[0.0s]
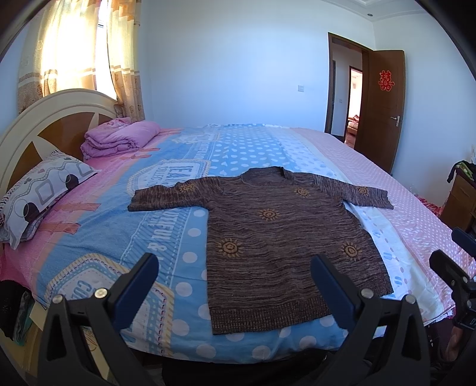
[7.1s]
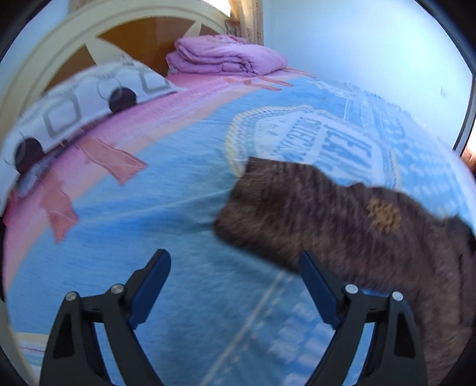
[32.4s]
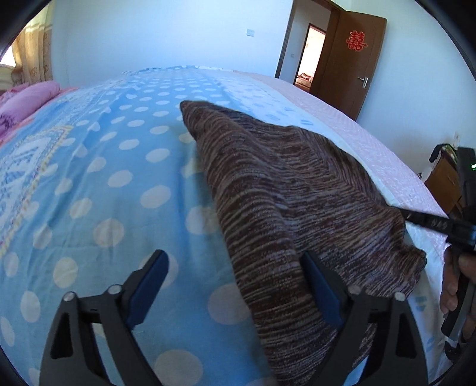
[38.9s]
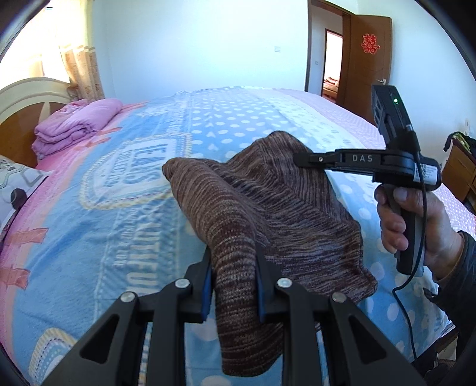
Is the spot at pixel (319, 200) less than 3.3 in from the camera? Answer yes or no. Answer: no
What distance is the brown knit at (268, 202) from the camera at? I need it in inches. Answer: approximately 7.1 in
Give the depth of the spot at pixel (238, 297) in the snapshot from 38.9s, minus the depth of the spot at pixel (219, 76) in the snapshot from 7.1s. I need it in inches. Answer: -18.2 in
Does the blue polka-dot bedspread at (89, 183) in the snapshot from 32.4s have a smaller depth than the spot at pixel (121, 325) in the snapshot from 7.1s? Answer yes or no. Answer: no
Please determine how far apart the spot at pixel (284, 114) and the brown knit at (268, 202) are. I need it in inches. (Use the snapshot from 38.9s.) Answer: approximately 23.8 in
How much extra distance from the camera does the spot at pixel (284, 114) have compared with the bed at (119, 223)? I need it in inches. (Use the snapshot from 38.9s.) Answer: approximately 14.8 in
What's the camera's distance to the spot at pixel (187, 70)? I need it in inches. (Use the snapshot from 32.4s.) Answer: approximately 30.5 in
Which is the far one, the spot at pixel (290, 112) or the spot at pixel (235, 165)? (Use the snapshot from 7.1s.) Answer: the spot at pixel (290, 112)
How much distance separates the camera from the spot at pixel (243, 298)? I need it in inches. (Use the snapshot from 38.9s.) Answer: approximately 3.4 in
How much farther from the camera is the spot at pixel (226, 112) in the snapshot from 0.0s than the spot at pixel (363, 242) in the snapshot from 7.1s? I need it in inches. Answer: 81.6 in
